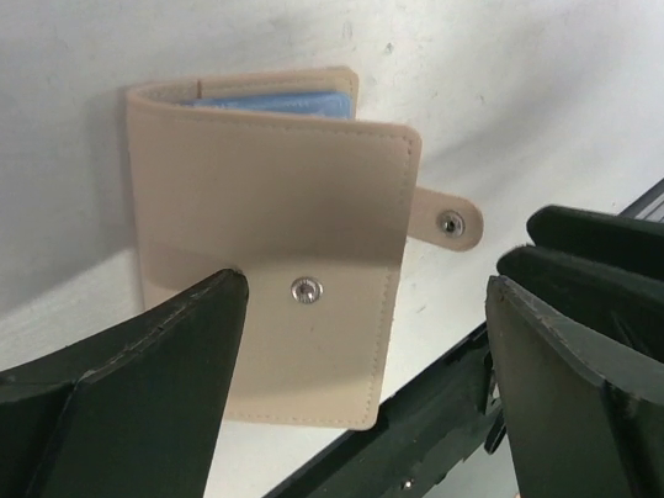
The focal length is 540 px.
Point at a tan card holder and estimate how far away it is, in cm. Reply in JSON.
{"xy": [281, 197], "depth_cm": 14.1}
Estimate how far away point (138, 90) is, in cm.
14.1
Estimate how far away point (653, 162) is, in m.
0.457
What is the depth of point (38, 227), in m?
0.138
